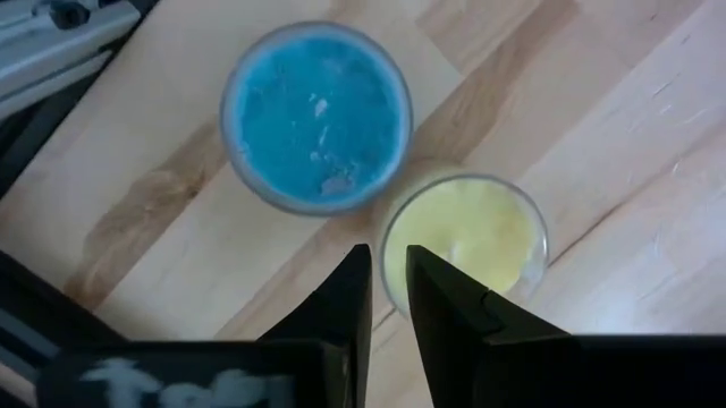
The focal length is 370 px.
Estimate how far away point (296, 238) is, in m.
0.15
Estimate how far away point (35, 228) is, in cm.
14.6
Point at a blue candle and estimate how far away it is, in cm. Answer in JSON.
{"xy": [315, 107], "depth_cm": 10.6}
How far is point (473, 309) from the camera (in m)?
0.07
